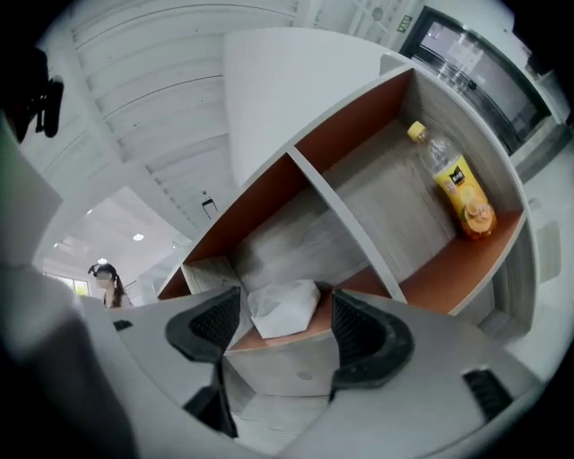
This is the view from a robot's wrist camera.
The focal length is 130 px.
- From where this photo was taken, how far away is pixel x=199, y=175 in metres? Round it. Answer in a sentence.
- The z-distance from the camera to pixel x=199, y=175 is 1.78 m.
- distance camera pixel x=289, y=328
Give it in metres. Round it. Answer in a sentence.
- The estimated depth of pixel x=289, y=328 from the camera is 0.17 m.
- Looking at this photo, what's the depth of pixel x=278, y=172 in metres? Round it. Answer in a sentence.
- The scene depth at pixel x=278, y=172 is 0.19 m.
